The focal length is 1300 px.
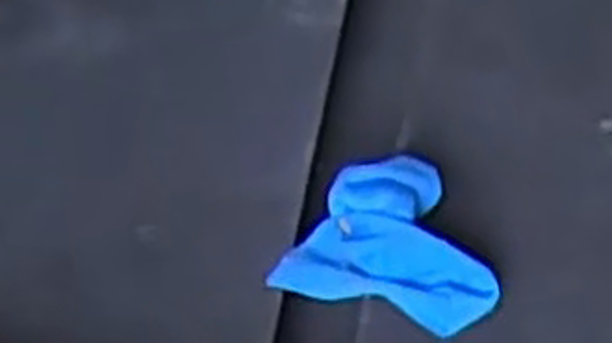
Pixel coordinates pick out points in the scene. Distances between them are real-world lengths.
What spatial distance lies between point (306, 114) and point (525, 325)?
15.9cm

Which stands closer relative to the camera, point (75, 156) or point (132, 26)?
point (75, 156)

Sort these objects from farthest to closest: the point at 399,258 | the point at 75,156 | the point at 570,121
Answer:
the point at 570,121, the point at 75,156, the point at 399,258

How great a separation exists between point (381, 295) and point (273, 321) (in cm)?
4.6

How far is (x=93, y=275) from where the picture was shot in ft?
1.841

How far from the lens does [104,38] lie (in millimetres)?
696

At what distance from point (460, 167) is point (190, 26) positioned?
0.179 metres

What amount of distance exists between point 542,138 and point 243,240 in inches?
6.85

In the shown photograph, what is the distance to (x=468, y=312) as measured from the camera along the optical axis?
0.546 m

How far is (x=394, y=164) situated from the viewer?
0.573 m

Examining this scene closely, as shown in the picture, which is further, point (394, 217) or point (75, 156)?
point (75, 156)

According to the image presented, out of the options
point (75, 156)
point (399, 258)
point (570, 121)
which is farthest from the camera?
point (570, 121)

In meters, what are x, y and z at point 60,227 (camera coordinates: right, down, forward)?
(-0.111, 0.025, 0.581)

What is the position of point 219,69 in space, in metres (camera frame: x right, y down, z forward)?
(-0.044, -0.052, 0.664)

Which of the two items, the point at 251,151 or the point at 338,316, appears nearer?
the point at 338,316

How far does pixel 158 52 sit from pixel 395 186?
0.174m

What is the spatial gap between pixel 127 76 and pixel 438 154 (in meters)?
0.163

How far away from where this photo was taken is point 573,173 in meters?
0.637

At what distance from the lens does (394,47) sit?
0.715 m

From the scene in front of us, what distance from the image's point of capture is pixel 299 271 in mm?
555

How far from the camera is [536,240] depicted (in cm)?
59.4

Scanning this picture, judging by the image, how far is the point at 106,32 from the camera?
0.702m

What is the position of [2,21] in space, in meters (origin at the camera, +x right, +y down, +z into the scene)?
(-0.164, -0.081, 0.690)
